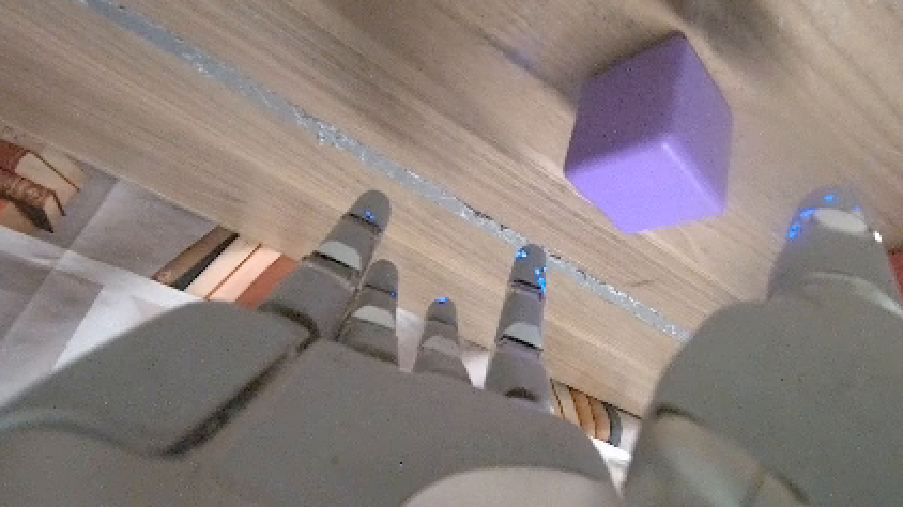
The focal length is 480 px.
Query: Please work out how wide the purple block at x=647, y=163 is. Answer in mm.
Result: 57 millimetres
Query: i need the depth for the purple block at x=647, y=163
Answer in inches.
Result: 5.7 inches
